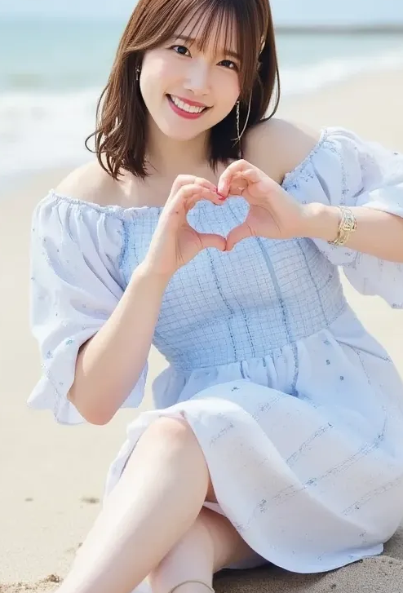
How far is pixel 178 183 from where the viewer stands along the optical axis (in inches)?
86.4

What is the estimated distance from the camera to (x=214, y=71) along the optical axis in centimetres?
246

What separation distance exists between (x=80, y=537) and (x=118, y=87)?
124cm

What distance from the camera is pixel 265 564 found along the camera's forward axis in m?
2.54

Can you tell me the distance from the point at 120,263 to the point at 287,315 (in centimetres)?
44

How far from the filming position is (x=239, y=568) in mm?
2505

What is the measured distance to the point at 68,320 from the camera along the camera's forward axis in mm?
2439

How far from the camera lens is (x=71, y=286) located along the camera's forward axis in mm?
2463

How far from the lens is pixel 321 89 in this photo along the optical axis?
17.7m

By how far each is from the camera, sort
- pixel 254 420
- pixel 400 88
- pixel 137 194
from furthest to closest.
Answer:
1. pixel 400 88
2. pixel 137 194
3. pixel 254 420

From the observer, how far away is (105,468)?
134 inches

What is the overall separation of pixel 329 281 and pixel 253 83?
545 mm

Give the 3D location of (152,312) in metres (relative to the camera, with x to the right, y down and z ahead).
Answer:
(-0.11, 0.04, 2.29)

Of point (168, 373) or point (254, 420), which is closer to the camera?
point (254, 420)

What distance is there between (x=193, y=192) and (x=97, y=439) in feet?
5.59

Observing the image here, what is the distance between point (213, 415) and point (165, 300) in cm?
46

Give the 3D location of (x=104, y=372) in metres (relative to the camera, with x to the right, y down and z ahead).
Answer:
(-0.22, 0.17, 2.34)

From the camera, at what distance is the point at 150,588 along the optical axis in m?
2.28

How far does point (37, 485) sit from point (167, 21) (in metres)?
1.57

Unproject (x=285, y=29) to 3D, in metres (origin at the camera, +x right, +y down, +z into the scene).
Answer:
(4.49, -14.34, 55.37)

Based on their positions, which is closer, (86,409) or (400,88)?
(86,409)

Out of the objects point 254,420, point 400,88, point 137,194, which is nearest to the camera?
point 254,420

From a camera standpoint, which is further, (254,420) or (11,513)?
(11,513)
